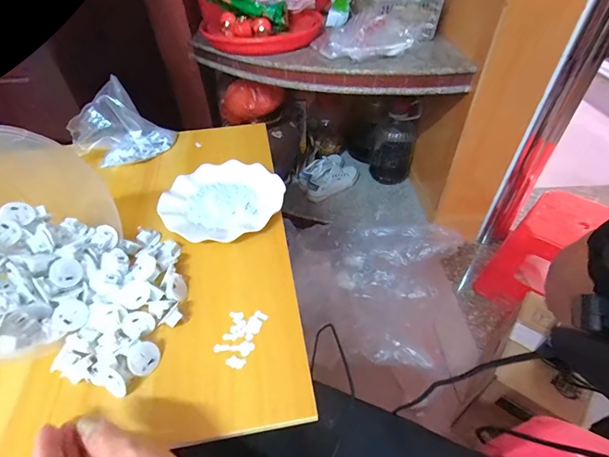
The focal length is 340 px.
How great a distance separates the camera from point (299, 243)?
111.8 cm

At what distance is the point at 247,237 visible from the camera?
49.1cm

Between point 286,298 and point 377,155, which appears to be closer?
point 286,298

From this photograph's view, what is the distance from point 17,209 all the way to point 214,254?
0.781 feet

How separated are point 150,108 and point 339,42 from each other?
2.308ft

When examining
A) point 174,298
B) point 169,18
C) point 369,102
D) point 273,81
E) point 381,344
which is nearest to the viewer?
point 174,298

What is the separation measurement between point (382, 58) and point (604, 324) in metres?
0.868

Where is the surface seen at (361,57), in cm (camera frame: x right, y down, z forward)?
(14.4, -43.2, 85.1)

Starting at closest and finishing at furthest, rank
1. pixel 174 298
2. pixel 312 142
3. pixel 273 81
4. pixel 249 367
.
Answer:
pixel 249 367 < pixel 174 298 < pixel 273 81 < pixel 312 142

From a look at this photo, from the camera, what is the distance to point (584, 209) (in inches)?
35.63

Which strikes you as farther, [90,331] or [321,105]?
[321,105]

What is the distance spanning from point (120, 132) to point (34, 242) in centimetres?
29.2

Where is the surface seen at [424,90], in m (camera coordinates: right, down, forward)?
(0.299, -0.343, 0.839)

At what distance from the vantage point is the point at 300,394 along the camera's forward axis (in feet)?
1.120

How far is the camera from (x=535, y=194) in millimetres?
1336

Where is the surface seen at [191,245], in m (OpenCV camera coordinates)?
(-0.162, 0.024, 0.481)

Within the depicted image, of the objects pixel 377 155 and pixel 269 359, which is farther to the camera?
pixel 377 155

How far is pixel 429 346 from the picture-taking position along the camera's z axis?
2.738ft

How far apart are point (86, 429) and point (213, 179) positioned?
39.3 centimetres

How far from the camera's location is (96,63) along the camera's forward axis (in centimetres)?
106.7

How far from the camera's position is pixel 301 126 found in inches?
58.70

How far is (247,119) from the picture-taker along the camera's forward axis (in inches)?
45.87

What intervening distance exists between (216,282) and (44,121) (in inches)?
19.75
